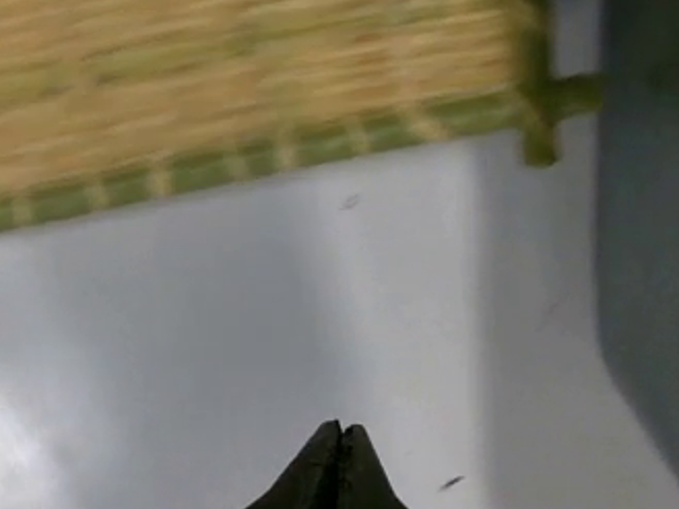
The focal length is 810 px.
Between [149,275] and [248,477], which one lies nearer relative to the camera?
[149,275]

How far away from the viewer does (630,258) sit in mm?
203

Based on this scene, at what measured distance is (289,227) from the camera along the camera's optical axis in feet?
0.691

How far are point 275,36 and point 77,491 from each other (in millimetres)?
137

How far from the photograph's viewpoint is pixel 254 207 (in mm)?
206

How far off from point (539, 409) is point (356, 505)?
168mm

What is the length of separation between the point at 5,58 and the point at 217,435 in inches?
4.44

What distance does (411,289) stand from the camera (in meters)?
0.226

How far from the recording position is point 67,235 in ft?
0.651

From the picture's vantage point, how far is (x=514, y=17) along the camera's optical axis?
200 mm

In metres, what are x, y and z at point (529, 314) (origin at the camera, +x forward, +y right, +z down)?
(0.238, 0.056, 0.018)

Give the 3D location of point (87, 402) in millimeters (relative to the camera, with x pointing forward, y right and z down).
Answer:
(218, -68, 40)

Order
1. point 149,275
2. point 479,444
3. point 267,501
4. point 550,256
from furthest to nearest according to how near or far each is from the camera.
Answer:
point 479,444 > point 550,256 > point 149,275 > point 267,501

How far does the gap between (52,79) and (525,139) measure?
0.115 m

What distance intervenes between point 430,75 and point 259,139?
4.5cm

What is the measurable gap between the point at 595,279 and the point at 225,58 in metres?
0.123

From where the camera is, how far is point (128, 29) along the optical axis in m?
0.184

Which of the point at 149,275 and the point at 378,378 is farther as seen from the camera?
the point at 378,378

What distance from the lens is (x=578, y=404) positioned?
25.6 centimetres

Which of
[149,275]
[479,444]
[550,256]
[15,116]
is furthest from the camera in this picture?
[479,444]

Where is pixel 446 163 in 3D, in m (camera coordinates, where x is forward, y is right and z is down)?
(0.213, 0.028, -0.023)

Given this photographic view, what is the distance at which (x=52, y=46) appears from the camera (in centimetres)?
18.1

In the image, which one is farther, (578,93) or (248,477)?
(248,477)
